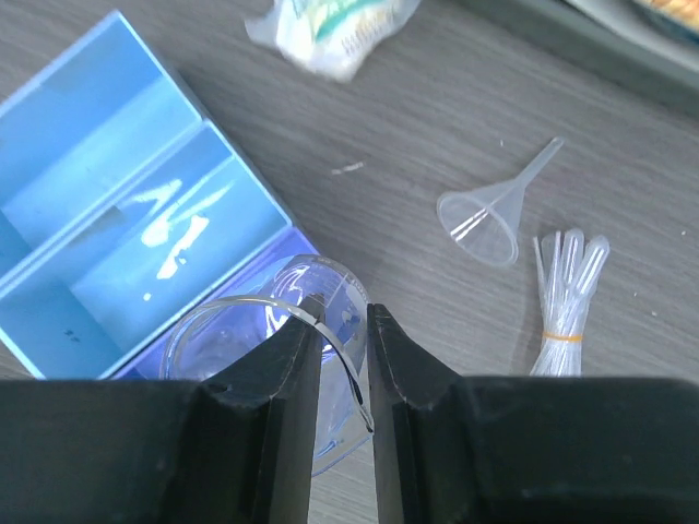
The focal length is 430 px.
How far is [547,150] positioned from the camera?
30.8 cm

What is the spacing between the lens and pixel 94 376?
10.45 inches

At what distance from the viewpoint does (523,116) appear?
308mm

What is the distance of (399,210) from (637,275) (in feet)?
0.61

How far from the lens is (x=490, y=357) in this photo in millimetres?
320

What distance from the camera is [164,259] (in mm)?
303

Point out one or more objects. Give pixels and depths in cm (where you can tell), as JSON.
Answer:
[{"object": "banded pipettes", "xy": [568, 295], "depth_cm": 28.7}, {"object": "funnel", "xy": [482, 224], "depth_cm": 31.3}, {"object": "table", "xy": [416, 132], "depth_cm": 30.7}, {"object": "blue tray", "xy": [98, 164], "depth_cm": 29.6}, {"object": "clear beaker", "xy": [235, 328]}]

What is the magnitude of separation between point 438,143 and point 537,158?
0.238 feet

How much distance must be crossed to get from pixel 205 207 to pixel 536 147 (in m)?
0.24

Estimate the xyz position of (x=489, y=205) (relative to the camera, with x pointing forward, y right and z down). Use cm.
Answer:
(31.1, 10.1, -4.1)

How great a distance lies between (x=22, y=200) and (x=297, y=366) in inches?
12.16

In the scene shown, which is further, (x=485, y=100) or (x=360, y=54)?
(x=485, y=100)

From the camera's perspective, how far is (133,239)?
11.88 inches

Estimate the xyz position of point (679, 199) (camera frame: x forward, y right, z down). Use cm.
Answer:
(31.6, 24.5, -4.7)

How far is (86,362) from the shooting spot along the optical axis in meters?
0.27

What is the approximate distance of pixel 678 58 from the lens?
0.25 metres

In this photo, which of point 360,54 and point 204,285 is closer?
point 360,54

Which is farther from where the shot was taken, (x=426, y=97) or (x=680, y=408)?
(x=426, y=97)
